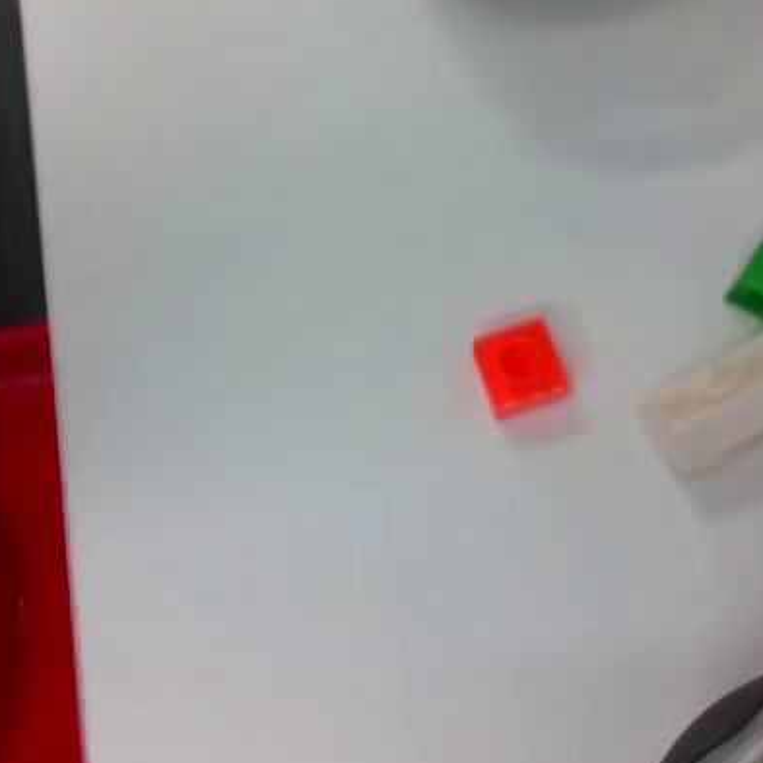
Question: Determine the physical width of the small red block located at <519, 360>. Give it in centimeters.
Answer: 1.5 centimeters

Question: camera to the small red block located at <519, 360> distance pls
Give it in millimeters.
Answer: 234 millimeters

